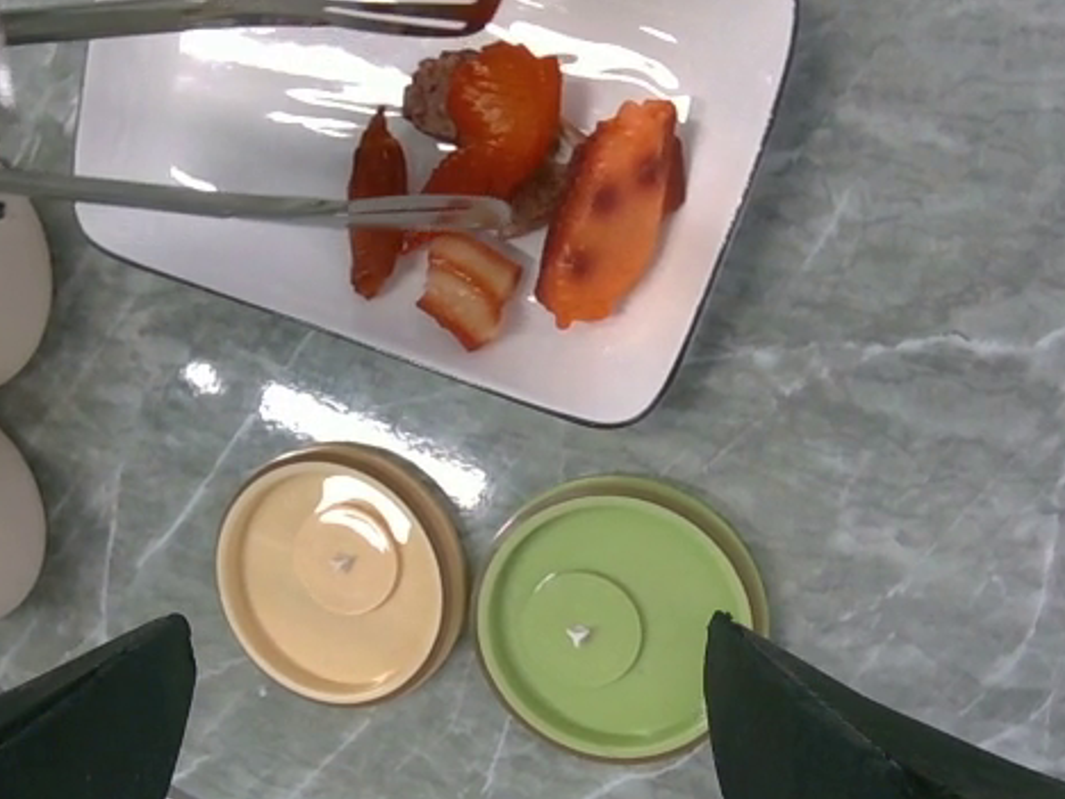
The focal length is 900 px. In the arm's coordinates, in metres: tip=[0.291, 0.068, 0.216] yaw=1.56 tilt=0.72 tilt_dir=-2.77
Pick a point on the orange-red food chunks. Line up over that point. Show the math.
Orange-red food chunks: at (513, 144)
Where the gripper would land: (636, 465)
Offset right in the picture ≈ -0.038 m
Offset up in the picture ≈ 0.110 m
Picture right, in the arm's axes = (cos(yaw), sin(yaw)) = (cos(1.56), sin(1.56)) = (0.011, 1.000)
Picture up, in the arm's axes = (-sin(yaw), cos(yaw)) = (-1.000, 0.011)
Move = offset right · picture right + offset up · picture up = -0.038 · (0.011, 1.000) + 0.110 · (-1.000, 0.011) = (-0.110, -0.037) m
Goal = tip + move = (0.291, 0.068) + (-0.110, -0.037) = (0.181, 0.031) m
Length of the move = √((-0.110)² + (-0.037)²) = 0.116 m
Lined up to begin with (within 0.02 m)? 0.116 ≥ 0.02, so no
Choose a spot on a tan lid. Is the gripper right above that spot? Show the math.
Tan lid: at (344, 572)
Where the gripper would land: (636, 465)
Offset right in the picture ≈ -0.117 m
Offset up in the picture ≈ -0.049 m
Picture right, in the arm's axes = (cos(yaw), sin(yaw)) = (cos(1.56), sin(1.56)) = (0.011, 1.000)
Picture up, in the arm's axes = (-sin(yaw), cos(yaw)) = (-1.000, 0.011)
Move = offset right · picture right + offset up · picture up = -0.117 · (0.011, 1.000) + (-0.049) · (-1.000, 0.011) = (0.048, -0.118) m
Goal = tip + move = (0.291, 0.068) + (0.048, -0.118) = (0.339, -0.050) m
Length of the move = √(0.048² + (-0.118)²) = 0.127 m
Lined up (within 0.02 m)? 0.127 ≥ 0.02, so no
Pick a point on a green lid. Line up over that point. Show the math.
Green lid: at (611, 618)
Where the gripper would land: (636, 465)
Offset right in the picture ≈ -0.006 m
Offset up in the picture ≈ -0.058 m
Picture right, in the arm's axes = (cos(yaw), sin(yaw)) = (cos(1.56), sin(1.56)) = (0.011, 1.000)
Picture up, in the arm's axes = (-sin(yaw), cos(yaw)) = (-1.000, 0.011)
Move = offset right · picture right + offset up · picture up = -0.006 · (0.011, 1.000) + (-0.058) · (-1.000, 0.011) = (0.058, -0.007) m
Goal = tip + move = (0.291, 0.068) + (0.058, -0.007) = (0.349, 0.061) m
Length of the move = √(0.058² + (-0.007)²) = 0.058 m
Lined up to begin with (within 0.02 m)? 0.058 ≥ 0.02, so no
